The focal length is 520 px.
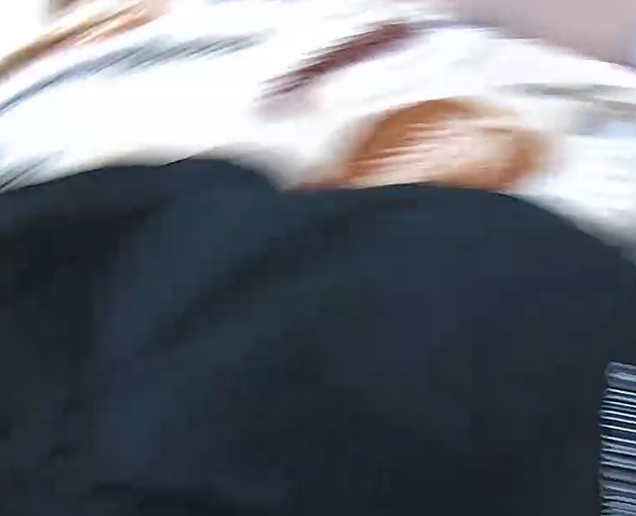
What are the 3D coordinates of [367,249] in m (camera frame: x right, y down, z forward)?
(0.018, -0.004, 0.191)

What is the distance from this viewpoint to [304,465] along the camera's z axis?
0.146 meters

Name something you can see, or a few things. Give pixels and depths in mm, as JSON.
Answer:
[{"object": "pants", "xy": [282, 360], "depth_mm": 162}]

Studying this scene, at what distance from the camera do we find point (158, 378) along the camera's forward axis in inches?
6.34

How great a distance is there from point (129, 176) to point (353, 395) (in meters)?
0.144

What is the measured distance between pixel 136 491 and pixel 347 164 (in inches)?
8.36

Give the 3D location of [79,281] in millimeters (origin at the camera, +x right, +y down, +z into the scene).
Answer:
(-91, 5, 187)

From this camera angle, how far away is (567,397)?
0.509ft

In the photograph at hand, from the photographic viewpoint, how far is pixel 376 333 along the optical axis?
0.168 m

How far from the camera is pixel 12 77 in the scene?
14.83 inches

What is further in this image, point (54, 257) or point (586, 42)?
point (586, 42)

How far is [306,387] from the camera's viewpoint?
15.8 centimetres

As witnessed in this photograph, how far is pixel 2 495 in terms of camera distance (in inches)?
5.66

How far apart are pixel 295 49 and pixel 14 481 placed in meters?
0.353

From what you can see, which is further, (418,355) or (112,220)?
(112,220)

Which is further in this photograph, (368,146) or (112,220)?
(368,146)

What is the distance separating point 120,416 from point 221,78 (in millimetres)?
271

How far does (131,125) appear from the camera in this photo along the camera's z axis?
318 millimetres
